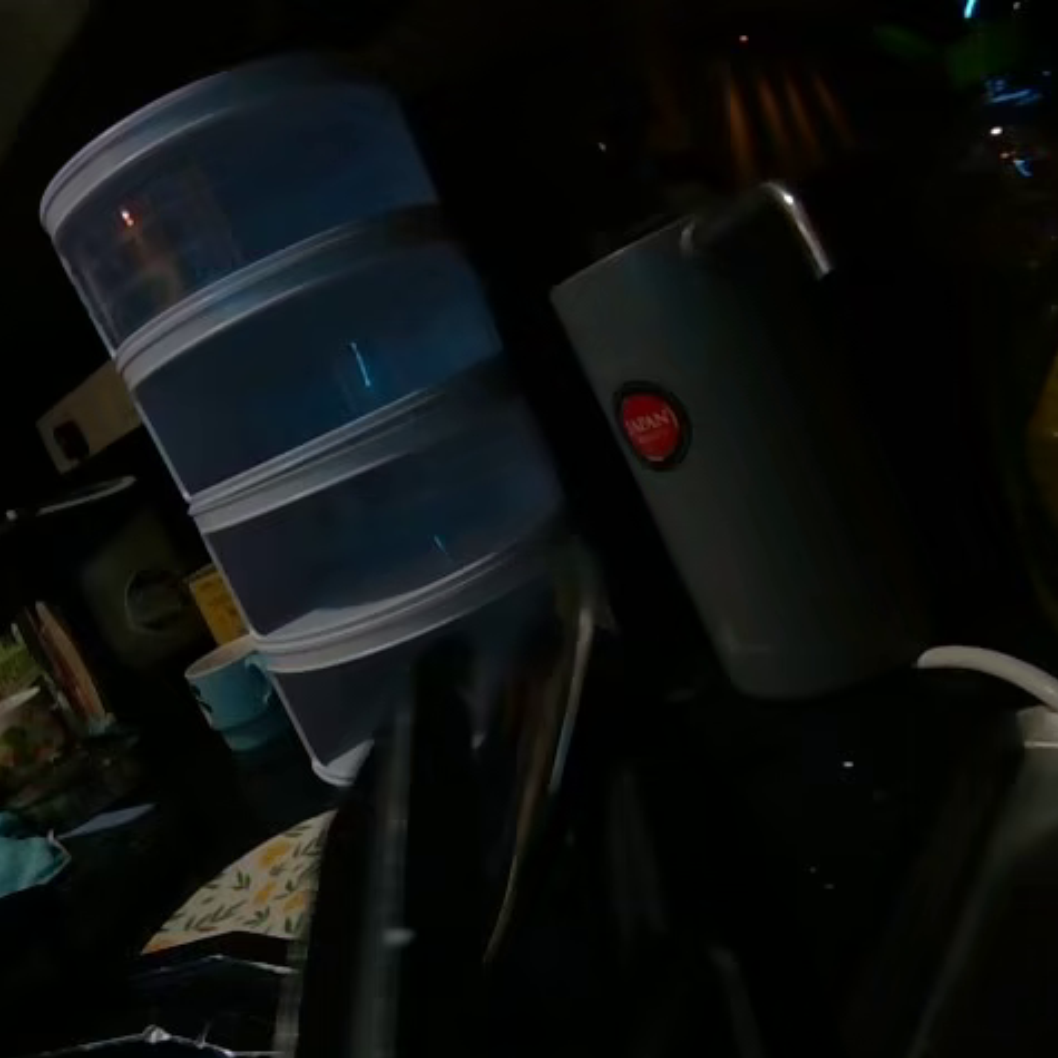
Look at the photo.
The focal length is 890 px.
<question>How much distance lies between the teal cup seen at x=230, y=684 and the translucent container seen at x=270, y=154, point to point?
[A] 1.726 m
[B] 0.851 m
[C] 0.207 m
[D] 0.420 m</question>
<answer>[D]</answer>
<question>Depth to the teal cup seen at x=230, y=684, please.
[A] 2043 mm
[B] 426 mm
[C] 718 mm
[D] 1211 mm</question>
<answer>[C]</answer>
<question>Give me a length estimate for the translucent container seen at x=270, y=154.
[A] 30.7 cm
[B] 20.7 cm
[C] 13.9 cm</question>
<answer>[B]</answer>
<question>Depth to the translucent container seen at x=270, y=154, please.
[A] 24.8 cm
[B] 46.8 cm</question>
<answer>[B]</answer>
